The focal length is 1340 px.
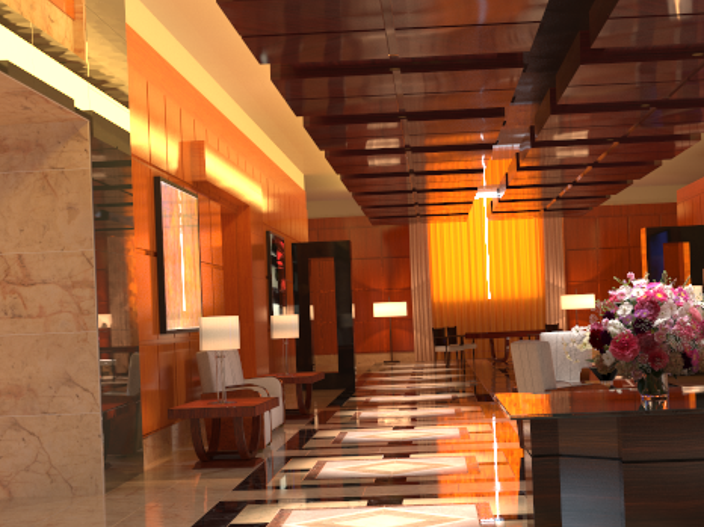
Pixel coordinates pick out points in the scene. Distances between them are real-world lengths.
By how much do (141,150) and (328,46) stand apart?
2.43 meters

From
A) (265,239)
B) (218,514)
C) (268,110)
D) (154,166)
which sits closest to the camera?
(218,514)

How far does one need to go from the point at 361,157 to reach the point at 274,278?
3990mm

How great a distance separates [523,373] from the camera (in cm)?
1113

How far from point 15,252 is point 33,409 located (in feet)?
3.81

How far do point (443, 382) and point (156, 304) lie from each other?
37.9 feet

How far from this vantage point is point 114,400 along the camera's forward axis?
33.4ft

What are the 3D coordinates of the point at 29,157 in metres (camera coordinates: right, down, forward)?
(-2.36, -0.77, 9.90)

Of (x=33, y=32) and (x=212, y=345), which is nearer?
(x=33, y=32)

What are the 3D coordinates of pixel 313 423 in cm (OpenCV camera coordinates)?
(-44, 186, 1544)

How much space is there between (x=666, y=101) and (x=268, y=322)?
809cm

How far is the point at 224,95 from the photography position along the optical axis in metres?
17.2

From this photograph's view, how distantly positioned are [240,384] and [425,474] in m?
4.85

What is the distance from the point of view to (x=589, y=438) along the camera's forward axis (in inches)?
257

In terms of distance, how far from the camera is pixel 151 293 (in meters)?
12.0

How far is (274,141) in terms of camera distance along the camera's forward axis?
881 inches

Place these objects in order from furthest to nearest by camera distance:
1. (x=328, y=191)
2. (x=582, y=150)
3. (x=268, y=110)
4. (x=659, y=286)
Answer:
(x=328, y=191), (x=268, y=110), (x=582, y=150), (x=659, y=286)

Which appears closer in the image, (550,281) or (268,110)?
(268,110)

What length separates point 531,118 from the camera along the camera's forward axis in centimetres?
2077

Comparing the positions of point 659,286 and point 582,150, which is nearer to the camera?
point 659,286

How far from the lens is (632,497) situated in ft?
20.5

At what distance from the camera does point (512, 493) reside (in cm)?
891

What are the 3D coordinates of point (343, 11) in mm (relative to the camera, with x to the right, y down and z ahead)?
(-55, -1693, 9077)
